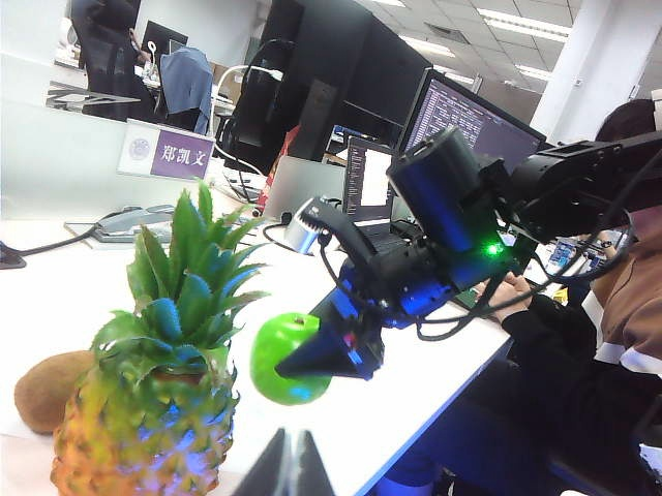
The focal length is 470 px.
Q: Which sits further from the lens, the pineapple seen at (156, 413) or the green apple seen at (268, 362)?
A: The green apple
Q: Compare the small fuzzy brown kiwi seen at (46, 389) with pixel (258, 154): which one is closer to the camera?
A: The small fuzzy brown kiwi seen at (46, 389)
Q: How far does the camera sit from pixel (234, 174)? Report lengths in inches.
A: 48.3 in
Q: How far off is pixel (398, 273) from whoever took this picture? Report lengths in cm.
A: 35.5 cm
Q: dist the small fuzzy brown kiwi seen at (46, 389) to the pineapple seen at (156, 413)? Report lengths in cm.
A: 13.5 cm
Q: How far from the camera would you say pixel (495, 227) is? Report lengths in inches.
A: 13.0 in
